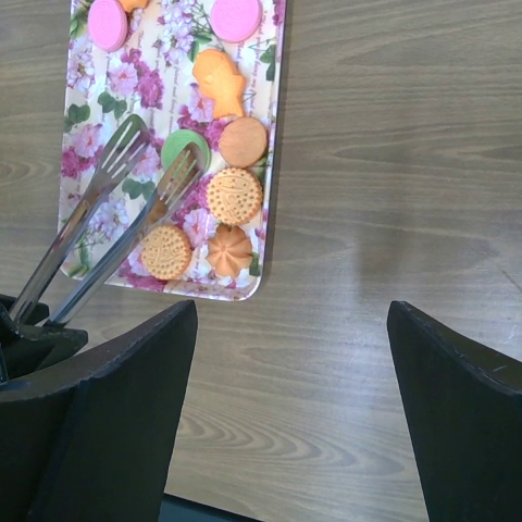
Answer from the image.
Question: If a printed copy of the photo were rotated by 180 degrees once, where would the flowered tray at pixel (147, 81) be, right or left?
Answer: right

Question: Discarding the one that sits higher in the picture, which of the green cookie at pixel (183, 136) or the orange dotted cookie at pixel (166, 249) is kept?
Answer: the orange dotted cookie

Question: If you cut the photo in half but wanted to keep the part of the flowered tray at pixel (147, 81), which half would you keep, right or left?
Answer: left

Question: A scan reads the image's pixels row by row starting from the bottom. Which does it reach first, the orange dotted cookie at pixel (166, 249) or the green cookie at pixel (183, 136)?
Answer: the orange dotted cookie

